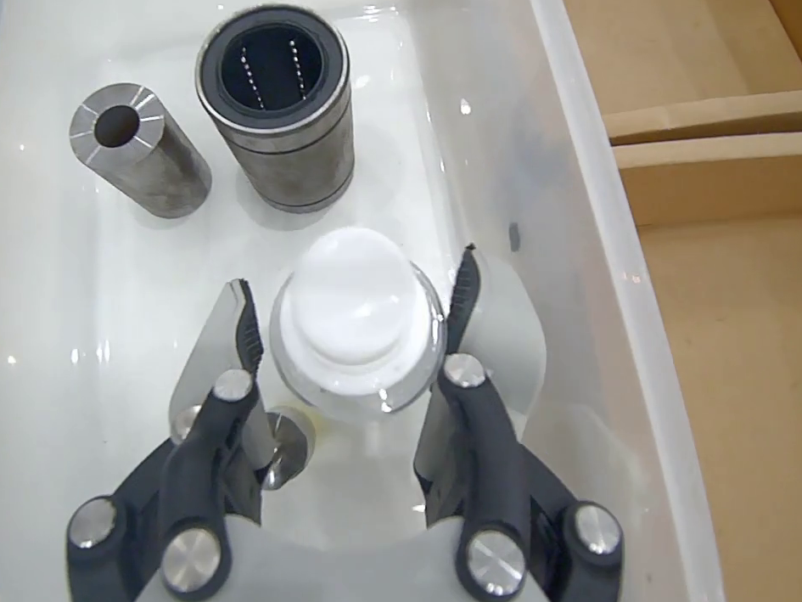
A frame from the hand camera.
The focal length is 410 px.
> will need to grip the smaller steel sleeve, how wide is it
A. 0.037 m
B. 0.055 m
A
> Between the bin at (580, 205) and the smaller steel sleeve at (140, 152), what's the distance?
A. 0.080 m
B. 0.276 m
C. 0.149 m
C
> How far does the bin lie from the point of view of this shot?
A. 0.056 m
B. 0.096 m
C. 0.284 m
D. 0.165 m
B
> If I'm looking through this camera, how far away is the smaller steel sleeve?
A. 0.089 m
B. 0.150 m
B
